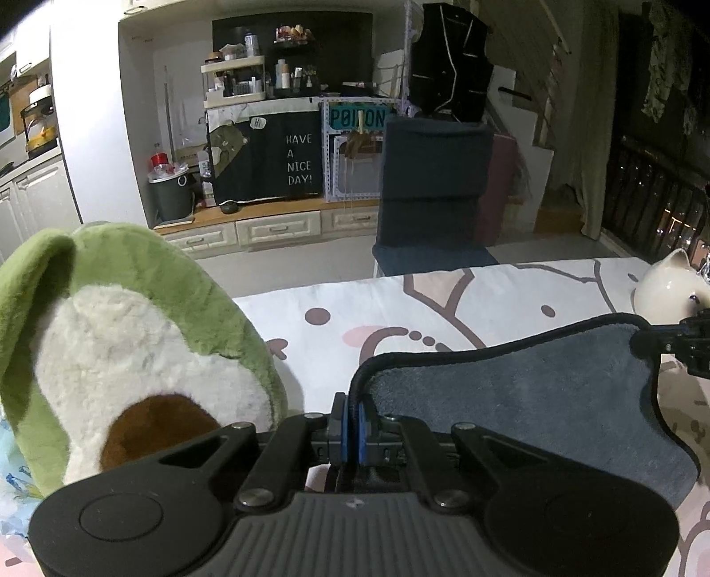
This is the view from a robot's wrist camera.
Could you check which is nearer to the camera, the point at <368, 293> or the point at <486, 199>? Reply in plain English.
The point at <368, 293> is in front.

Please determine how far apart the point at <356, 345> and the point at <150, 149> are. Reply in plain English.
I'd say 1.96 m.

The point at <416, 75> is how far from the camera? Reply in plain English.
About 1.31 m from the camera.

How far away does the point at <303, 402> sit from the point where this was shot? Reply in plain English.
It's roughly 0.25 m from the lens.

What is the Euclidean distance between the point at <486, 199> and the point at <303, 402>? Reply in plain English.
Around 1.86 m, point to point.

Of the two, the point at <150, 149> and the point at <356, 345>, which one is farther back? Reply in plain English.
The point at <150, 149>, by depth.

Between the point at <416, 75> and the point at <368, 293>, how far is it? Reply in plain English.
About 1.60 m apart.

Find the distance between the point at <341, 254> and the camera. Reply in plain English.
It's roughly 1.85 m from the lens.

